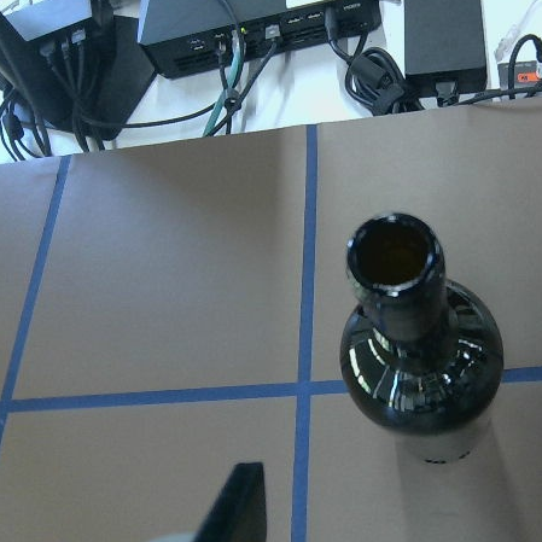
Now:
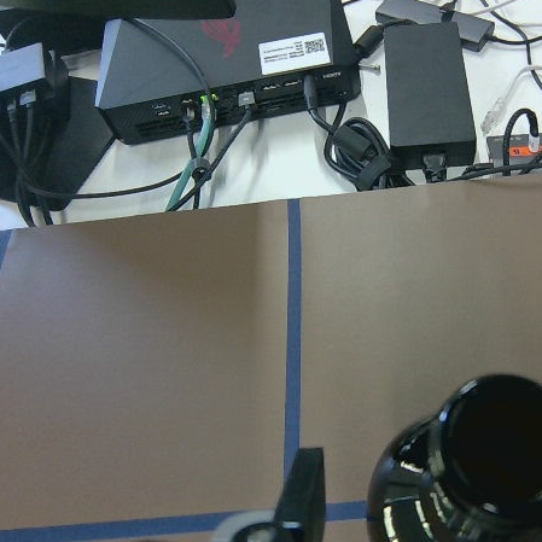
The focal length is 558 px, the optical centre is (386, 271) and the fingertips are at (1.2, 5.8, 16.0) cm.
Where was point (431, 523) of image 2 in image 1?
[381, 354]
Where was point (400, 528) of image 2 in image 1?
[362, 365]
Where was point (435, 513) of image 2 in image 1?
[380, 347]
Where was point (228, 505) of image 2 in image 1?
[253, 380]
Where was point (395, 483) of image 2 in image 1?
[357, 332]
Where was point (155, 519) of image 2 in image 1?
[194, 389]
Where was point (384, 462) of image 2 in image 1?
[351, 319]
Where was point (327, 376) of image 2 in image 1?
[337, 279]
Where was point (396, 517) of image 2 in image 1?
[358, 357]
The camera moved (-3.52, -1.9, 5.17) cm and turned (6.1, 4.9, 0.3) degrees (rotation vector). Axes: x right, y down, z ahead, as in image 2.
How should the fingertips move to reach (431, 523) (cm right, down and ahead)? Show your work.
Match in image 1: (381, 354)
Lens distortion: small
Without the rotation = (381, 354) rotated by (-6.1, -4.9, -0.3) degrees = (333, 417)
Disparity in y = 417 - 523 = -106 px
Pixels from centre = 417 - 271 = 146 px
Depth = (focal length * move down - pixels from centre * move ahead) / disparity = (558 * (-1.9) - 146 * 5.17) / (-106) = (-1060.2 - 754.82) / (-106) = -1815.02 / (-106) = 17.1 cm
Right of the camera = (x - centre x) * depth / focal length = (431 - 386) * 17.1 / 558 = 1.4 cm
Down from the camera = (y - centre y) * depth / focal length = (523 - 271) * 17.1 / 558 = 7.7 cm
Offset = (right, down, depth) - fingertips = (1.4, 7.7, 17.1) - (1.2, 5.8, 16.0) = (0.2, 1.9, 1.1) cm
Would closing now pinch that exact spot? no
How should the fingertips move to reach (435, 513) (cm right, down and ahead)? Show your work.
Match in image 1: (380, 347)
Lens distortion: small
Without the rotation = (380, 347) rotated by (-6.1, -4.9, -0.3) degrees = (332, 409)
Disparity in y = 409 - 513 = -104 px
Pixels from centre = 409 - 271 = 138 px
Depth = (focal length * move down - pixels from centre * move ahead) / disparity = (558 * (-1.9) - 138 * 5.17) / (-104) = (-1060.2 - 713.46) / (-104) = -1773.66 / (-104) = 17.1 cm
Right of the camera = (x - centre x) * depth / focal length = (435 - 386) * 17.1 / 558 = 1.5 cm
Down from the camera = (y - centre y) * depth / focal length = (513 - 271) * 17.1 / 558 = 7.4 cm
Offset = (right, down, depth) - fingertips = (1.5, 7.4, 17.1) - (1.2, 5.8, 16.0) = (0.3, 1.6, 1.1) cm
Would closing now pinch that exact spot? maybe
